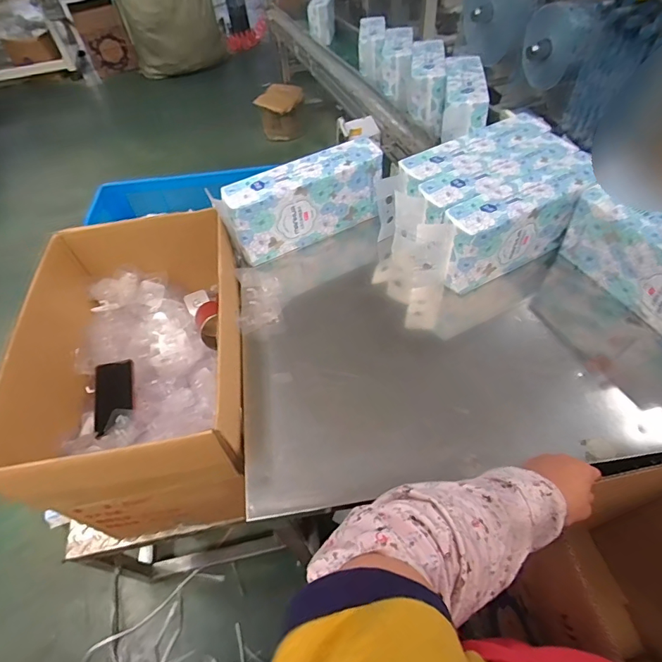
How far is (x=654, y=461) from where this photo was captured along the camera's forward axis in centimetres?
61.9

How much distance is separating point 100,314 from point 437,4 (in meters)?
2.407

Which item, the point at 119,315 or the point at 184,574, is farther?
the point at 184,574

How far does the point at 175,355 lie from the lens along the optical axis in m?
0.978

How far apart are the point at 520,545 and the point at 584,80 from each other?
183.6cm

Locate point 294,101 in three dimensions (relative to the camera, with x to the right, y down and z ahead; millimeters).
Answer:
(-214, -1354, 2518)

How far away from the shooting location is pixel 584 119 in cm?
173.6

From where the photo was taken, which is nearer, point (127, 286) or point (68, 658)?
point (127, 286)

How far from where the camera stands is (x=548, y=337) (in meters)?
0.797

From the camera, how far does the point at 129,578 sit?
129.2 cm

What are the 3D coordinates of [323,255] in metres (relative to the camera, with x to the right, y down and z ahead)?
(-0.018, -0.181, 1.025)

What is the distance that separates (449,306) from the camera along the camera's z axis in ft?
3.000

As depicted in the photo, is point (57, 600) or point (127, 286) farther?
point (57, 600)

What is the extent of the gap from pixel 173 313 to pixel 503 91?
203.3 cm

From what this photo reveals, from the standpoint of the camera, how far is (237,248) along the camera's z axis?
3.106ft

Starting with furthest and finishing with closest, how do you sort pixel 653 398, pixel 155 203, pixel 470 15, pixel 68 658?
pixel 470 15, pixel 155 203, pixel 68 658, pixel 653 398

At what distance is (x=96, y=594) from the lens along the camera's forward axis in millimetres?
1276

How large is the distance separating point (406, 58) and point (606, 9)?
0.748 metres

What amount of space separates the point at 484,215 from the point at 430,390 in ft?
1.069

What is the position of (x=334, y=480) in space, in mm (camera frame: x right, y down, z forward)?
(5, 237, 677)

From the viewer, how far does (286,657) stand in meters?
0.199

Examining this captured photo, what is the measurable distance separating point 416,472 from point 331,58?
1589 mm

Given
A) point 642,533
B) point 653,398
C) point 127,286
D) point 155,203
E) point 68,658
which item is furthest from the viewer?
point 155,203
